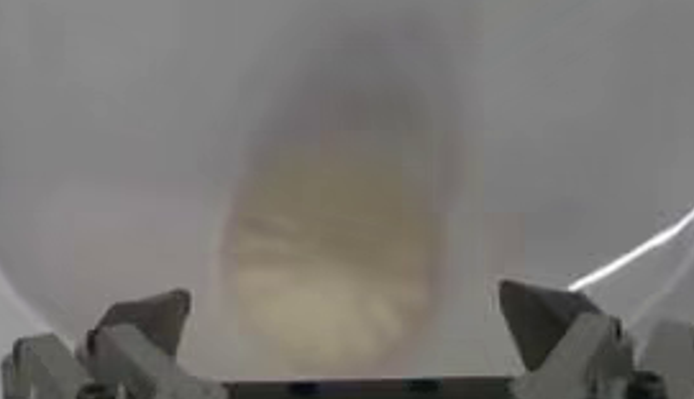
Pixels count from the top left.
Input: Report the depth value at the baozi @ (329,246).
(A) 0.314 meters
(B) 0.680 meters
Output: A
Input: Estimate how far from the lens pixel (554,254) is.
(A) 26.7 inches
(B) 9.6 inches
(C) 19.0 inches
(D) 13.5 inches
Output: D
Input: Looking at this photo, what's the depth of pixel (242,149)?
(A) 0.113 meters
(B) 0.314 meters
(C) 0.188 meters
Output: B
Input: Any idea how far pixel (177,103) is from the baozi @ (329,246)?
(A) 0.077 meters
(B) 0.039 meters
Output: A
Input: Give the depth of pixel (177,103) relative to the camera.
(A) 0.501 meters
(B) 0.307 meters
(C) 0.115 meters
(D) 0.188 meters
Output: B
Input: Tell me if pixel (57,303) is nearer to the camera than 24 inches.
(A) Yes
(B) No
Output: A
